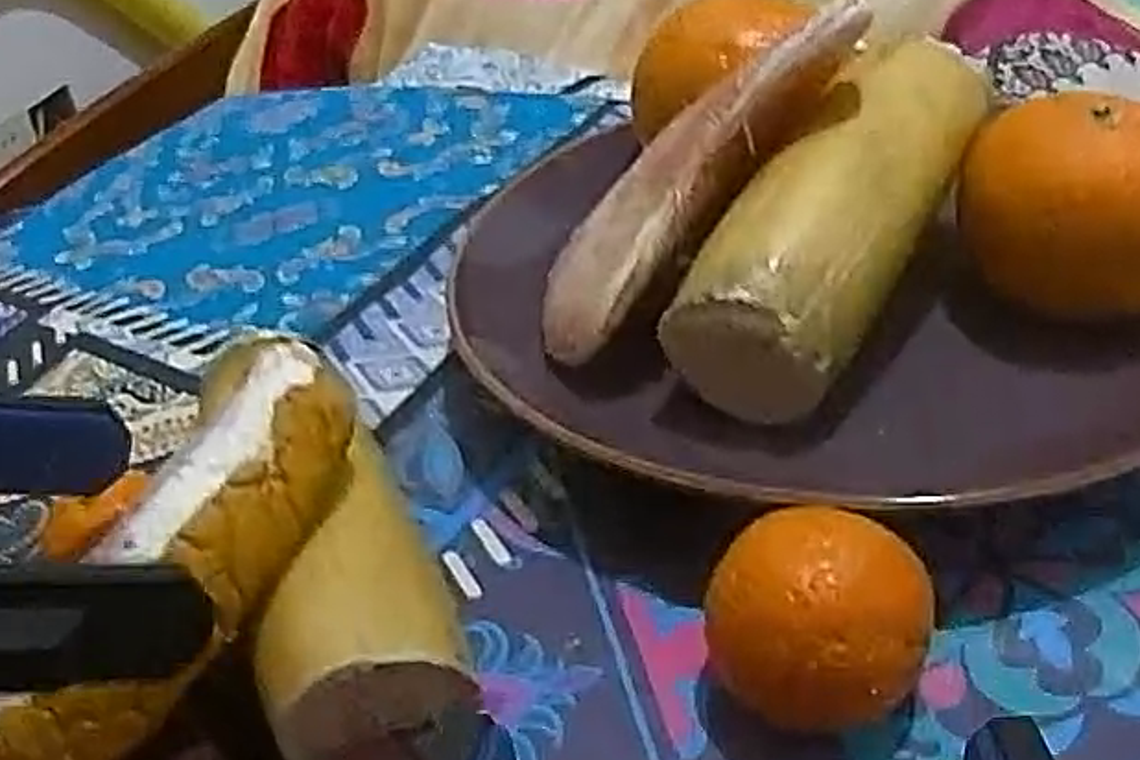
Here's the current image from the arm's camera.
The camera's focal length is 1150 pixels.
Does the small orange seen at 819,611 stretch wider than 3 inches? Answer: No.
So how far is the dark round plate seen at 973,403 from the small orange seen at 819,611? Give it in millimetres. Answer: Approx. 88 millimetres.
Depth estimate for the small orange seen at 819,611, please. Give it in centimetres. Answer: Approx. 17.0 centimetres.
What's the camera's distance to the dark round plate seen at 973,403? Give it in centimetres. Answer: Approx. 24.0 centimetres.
